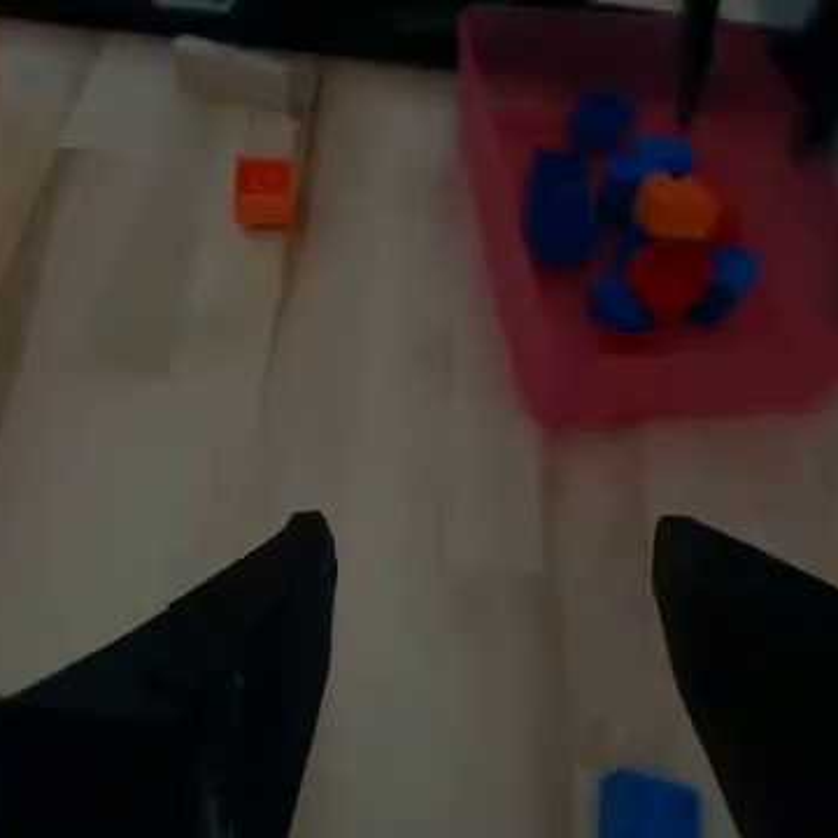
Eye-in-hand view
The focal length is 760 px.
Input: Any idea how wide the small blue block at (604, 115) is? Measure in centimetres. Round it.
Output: That'd be about 4 cm.
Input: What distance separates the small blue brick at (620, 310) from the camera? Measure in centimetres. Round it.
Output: Its depth is about 39 cm.
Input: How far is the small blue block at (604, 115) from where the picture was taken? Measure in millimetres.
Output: 452 mm.
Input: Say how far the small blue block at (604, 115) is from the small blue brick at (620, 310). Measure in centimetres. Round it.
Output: About 14 cm apart.
